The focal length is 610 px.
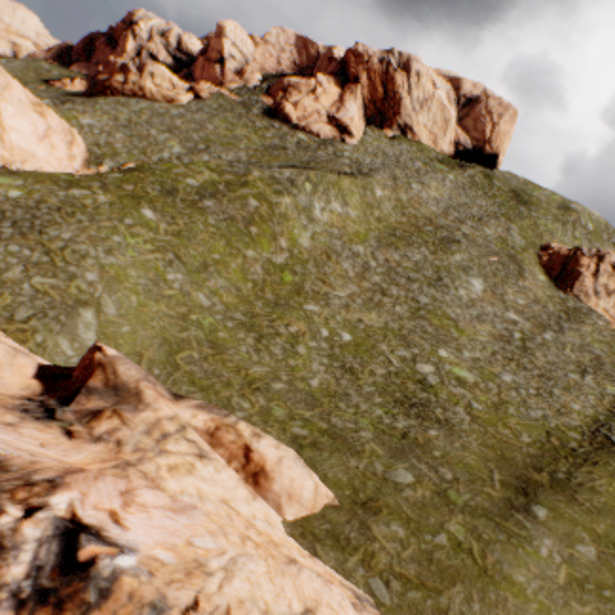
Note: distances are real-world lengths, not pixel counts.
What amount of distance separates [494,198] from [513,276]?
22.2m

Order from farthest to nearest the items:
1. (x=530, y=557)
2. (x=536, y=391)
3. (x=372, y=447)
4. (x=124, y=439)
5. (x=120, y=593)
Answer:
(x=536, y=391) > (x=372, y=447) > (x=530, y=557) > (x=124, y=439) > (x=120, y=593)

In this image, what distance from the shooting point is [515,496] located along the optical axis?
2669 centimetres

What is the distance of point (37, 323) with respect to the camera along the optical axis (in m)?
28.6

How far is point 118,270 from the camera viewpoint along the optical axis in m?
34.6

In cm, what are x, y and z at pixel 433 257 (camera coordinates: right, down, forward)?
(1198, -450, 5701)

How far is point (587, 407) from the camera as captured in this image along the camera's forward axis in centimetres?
3829

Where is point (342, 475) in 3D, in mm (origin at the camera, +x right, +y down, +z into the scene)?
(1596, 7525, 26325)

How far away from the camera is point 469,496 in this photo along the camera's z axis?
1032 inches

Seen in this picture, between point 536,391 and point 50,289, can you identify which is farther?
point 536,391

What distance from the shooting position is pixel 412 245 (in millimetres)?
58099

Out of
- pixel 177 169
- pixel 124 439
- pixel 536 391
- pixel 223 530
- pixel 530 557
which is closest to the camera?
pixel 223 530

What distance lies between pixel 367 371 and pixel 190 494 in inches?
781

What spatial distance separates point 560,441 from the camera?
33210 mm

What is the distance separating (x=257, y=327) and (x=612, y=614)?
976 inches

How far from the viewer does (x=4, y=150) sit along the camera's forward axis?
4357 cm

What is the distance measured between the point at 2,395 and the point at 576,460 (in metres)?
27.1

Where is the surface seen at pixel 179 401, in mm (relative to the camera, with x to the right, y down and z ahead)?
(-5111, 3960, 25424)

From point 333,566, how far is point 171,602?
11.2 metres

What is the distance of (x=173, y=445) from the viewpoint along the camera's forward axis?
2164 centimetres

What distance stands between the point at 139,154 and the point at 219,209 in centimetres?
2265

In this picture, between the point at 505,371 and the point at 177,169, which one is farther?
the point at 177,169

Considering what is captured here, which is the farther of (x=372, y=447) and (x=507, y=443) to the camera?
(x=507, y=443)
